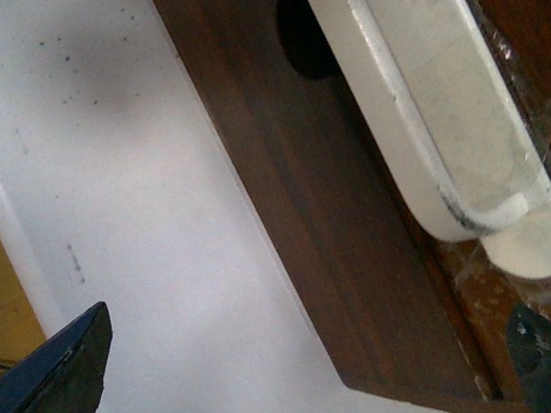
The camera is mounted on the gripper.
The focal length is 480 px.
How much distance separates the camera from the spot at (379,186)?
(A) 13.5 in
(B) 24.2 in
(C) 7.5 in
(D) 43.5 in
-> C
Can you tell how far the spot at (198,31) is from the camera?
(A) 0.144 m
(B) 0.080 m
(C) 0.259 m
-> C
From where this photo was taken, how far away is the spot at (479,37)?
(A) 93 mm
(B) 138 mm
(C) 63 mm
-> B
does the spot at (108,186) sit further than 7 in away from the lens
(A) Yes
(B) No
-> A
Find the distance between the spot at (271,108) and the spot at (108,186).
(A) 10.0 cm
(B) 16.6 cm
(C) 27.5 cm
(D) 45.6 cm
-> A
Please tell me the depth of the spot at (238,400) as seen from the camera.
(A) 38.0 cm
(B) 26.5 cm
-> B
